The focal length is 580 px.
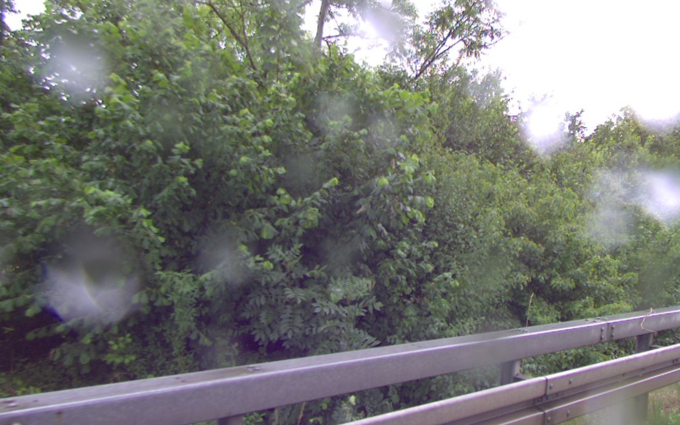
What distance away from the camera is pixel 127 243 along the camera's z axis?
4.17 m

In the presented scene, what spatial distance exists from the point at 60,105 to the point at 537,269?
16.9 ft

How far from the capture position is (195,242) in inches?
192

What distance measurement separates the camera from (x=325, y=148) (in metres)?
5.34

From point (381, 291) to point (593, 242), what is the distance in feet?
11.3

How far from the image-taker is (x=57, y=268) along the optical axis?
16.2 ft

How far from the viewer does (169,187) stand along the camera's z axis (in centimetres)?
494

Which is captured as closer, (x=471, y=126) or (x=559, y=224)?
(x=559, y=224)

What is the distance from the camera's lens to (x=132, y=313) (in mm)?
4493

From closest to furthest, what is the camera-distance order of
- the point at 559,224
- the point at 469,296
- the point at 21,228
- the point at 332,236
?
the point at 21,228, the point at 469,296, the point at 332,236, the point at 559,224

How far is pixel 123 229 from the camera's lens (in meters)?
4.86

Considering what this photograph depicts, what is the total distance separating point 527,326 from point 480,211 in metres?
1.41

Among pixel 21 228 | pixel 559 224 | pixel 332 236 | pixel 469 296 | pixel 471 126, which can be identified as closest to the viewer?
pixel 21 228

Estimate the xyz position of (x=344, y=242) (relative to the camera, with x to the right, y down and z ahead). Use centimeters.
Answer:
(4, 26, 516)

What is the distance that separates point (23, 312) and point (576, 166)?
963cm

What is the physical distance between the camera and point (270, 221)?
15.6 feet

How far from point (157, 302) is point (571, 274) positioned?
4.82 m

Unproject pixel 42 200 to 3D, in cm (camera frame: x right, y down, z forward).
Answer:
(-197, -7, 398)

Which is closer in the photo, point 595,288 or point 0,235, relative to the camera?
point 0,235

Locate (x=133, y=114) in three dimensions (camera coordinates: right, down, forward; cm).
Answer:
(-164, -75, 477)

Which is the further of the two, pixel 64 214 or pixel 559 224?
pixel 559 224

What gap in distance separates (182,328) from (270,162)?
1.65m

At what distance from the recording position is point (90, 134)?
4105 millimetres
